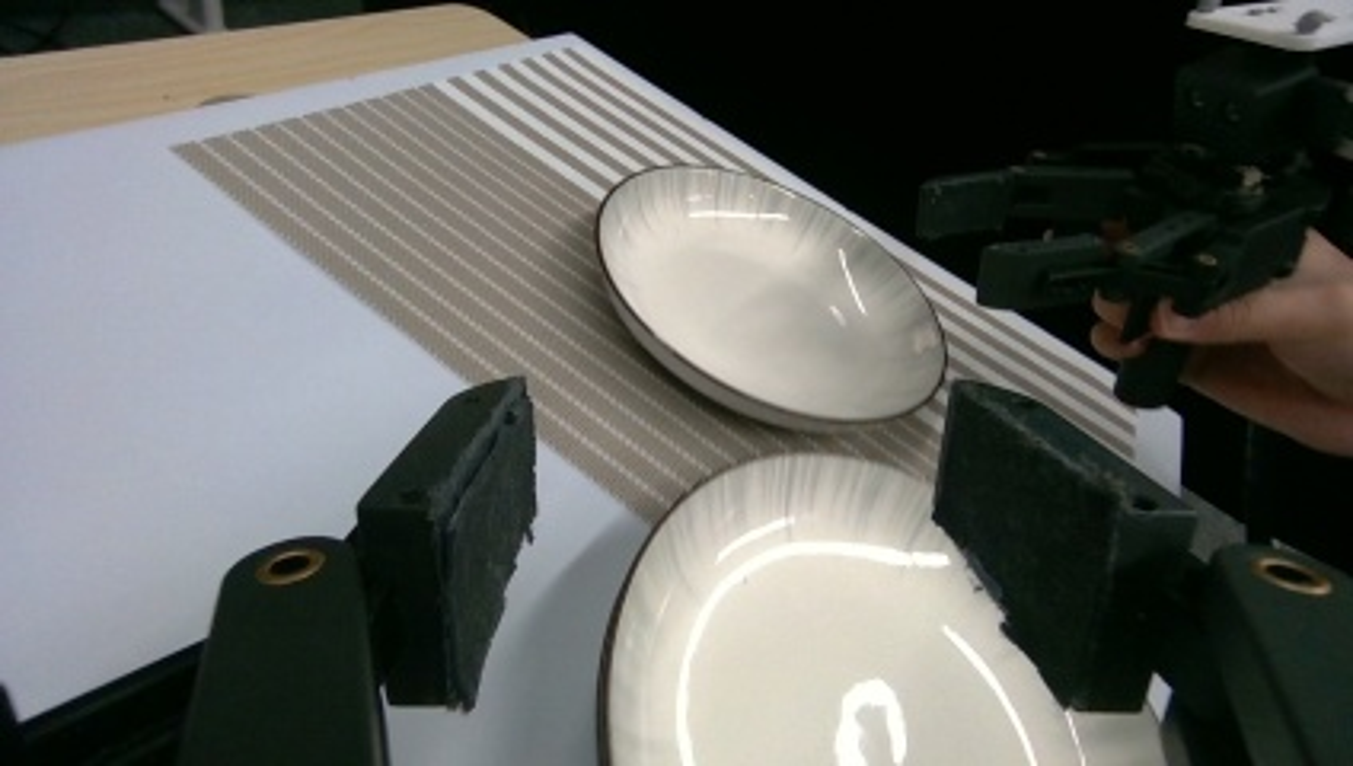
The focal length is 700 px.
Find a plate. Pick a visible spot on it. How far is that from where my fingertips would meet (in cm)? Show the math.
Where the fingertips would meet: at (735, 429), depth ≈ 11.4 cm
Plate: at (764, 295), depth ≈ 37.8 cm
Ahead = object depth - fingertip depth = 37.8 - 11.4 = 26.4 cm
Right of the fingertips ≈ 3.8 cm
Down from the fingertips ≈ -5.6 cm
Straight-line distance = √(ahead² + right² + down²) = √(26.4² + 3.8² + (-5.6)²) = 27.3 cm
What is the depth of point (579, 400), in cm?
28.2
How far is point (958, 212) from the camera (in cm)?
29.8
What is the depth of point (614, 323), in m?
0.320
